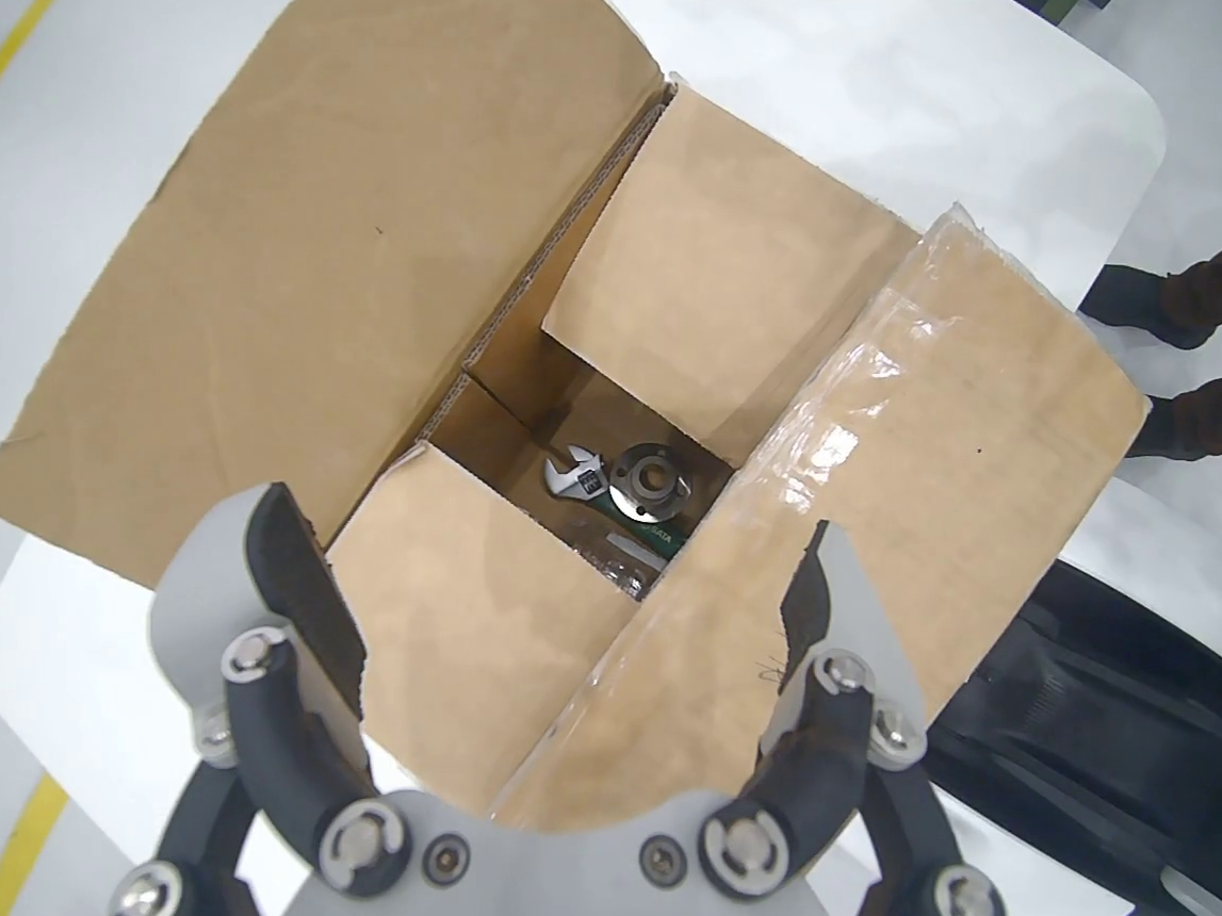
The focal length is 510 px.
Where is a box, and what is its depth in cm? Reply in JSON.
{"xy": [447, 240], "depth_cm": 20.5}
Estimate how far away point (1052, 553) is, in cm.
18.6
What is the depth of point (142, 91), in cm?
118.2
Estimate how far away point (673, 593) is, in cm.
20.1
